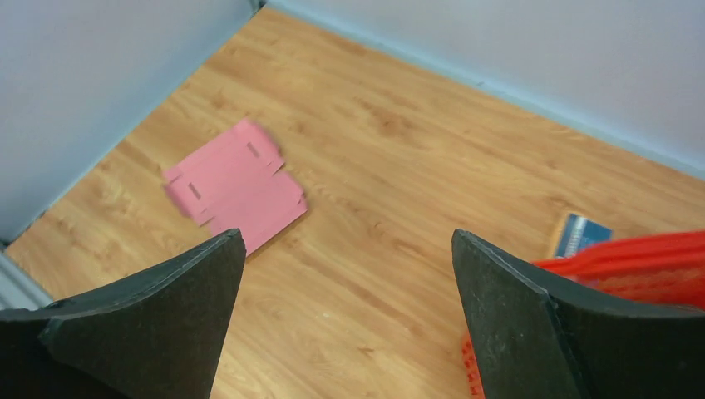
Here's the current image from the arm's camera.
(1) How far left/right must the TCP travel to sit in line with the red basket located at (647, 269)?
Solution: 25.4 cm to the right
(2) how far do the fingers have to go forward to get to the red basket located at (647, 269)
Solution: about 6.1 cm
